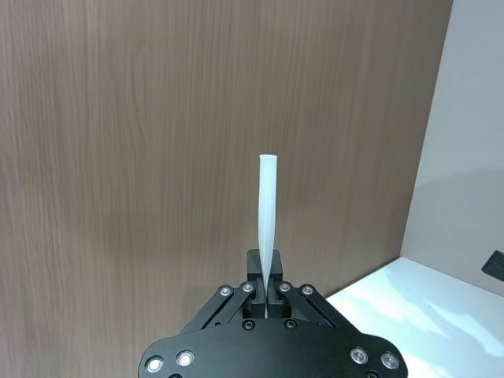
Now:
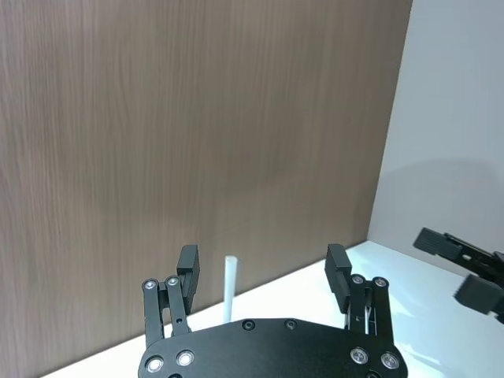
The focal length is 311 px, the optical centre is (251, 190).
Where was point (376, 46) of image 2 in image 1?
[415, 45]
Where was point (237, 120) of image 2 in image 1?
[267, 136]
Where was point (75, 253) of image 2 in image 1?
[81, 304]
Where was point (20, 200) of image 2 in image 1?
[12, 249]
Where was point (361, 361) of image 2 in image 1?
on the gripper
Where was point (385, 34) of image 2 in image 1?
[425, 31]
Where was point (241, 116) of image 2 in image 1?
[271, 132]
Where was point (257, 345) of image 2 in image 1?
on the gripper
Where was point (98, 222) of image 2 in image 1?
[109, 266]
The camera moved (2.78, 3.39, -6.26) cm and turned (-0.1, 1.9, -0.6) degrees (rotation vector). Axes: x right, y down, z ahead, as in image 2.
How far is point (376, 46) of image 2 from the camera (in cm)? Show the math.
In image 1: (415, 45)
Lens distortion: small
Without the rotation = (415, 45) rotated by (0.1, -1.9, 0.6) degrees = (404, 48)
Shift in x = 404 - 376 = 28 px
Pixels from centre = 404 - 251 = 153 px
Depth = (focal length * move right - pixels from centre * move ahead) / shift = (311 * 2.78 - 153 * (-6.26)) / 28 = (864.58 - (-957.78)) / 28 = 1822.36 / 28 = 65.1 cm
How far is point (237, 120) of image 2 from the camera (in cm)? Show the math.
In image 1: (267, 136)
Lens distortion: small
Without the rotation = (267, 136) rotated by (0.1, -1.9, 0.6) degrees = (257, 136)
Shift in x = 257 - 237 = 20 px
Pixels from centre = 257 - 251 = 6 px
Depth = (focal length * move right - pixels from centre * move ahead) / shift = (311 * 2.78 - 6 * (-6.26)) / 20 = (864.58 - (-37.56)) / 20 = 902.14 / 20 = 45.1 cm
